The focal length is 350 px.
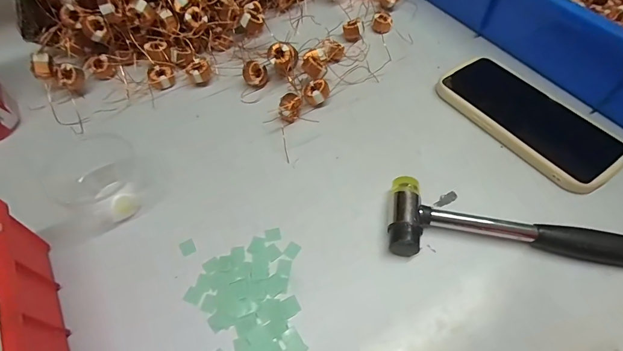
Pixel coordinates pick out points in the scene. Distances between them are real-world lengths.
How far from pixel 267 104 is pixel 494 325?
26.6 cm

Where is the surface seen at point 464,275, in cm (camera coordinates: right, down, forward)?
(10.9, 7.1, 24.9)

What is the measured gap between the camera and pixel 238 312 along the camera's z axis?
23.4 cm

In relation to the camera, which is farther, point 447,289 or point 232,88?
point 232,88

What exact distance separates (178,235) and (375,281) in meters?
0.152

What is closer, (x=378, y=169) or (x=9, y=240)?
(x=9, y=240)

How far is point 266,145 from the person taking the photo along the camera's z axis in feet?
1.056

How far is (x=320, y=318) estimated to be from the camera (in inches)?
9.24

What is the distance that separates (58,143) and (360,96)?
286 millimetres

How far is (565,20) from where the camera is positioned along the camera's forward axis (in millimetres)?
327

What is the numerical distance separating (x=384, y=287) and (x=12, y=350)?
0.208 meters

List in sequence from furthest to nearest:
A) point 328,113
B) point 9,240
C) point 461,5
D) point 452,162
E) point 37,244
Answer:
point 461,5
point 328,113
point 452,162
point 37,244
point 9,240

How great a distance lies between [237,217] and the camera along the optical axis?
10.98 inches

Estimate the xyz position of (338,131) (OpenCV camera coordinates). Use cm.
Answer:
(2.5, -4.2, 33.0)

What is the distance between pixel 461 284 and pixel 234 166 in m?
0.204

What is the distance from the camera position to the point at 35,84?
0.365m

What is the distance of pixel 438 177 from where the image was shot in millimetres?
303

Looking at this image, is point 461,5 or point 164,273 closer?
point 164,273

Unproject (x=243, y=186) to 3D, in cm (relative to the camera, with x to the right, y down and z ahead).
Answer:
(-5.8, 0.9, 29.7)

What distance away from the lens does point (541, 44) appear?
14.27 inches

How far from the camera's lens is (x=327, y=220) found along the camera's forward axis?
276 mm

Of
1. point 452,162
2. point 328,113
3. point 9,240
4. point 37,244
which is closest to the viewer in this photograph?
point 9,240
